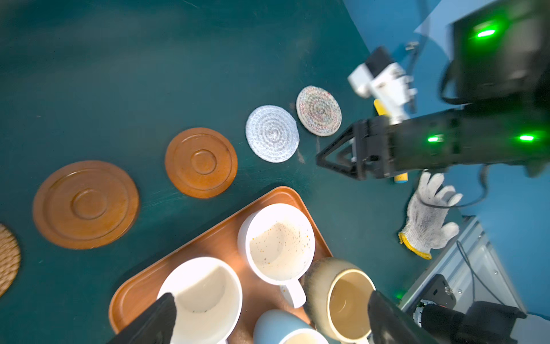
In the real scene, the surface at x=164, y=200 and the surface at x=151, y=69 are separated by 20.1 cm, point to point.
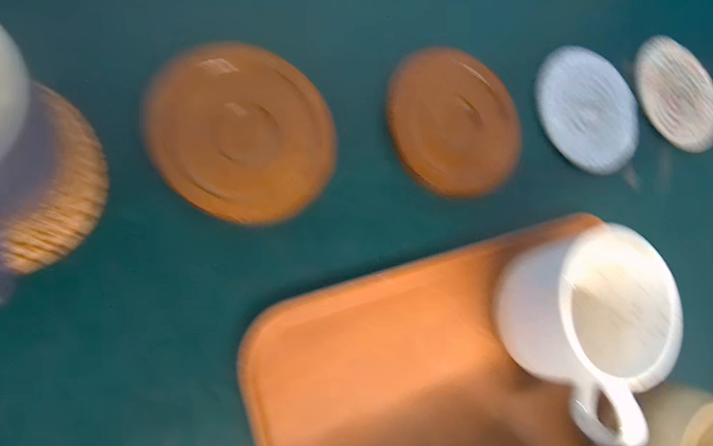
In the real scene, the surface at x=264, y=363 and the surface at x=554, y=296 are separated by 17.4 cm, point to point.
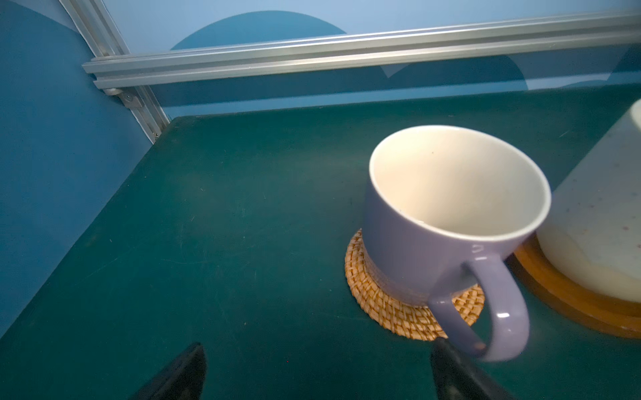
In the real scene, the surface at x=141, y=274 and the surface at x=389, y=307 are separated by 21.0 cm, point to point.
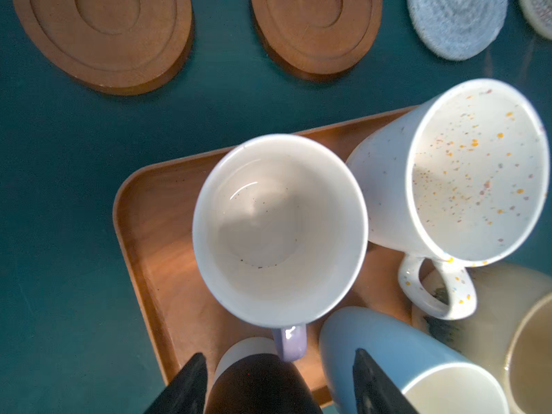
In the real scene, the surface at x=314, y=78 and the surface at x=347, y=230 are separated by 13.2 cm, point to point.
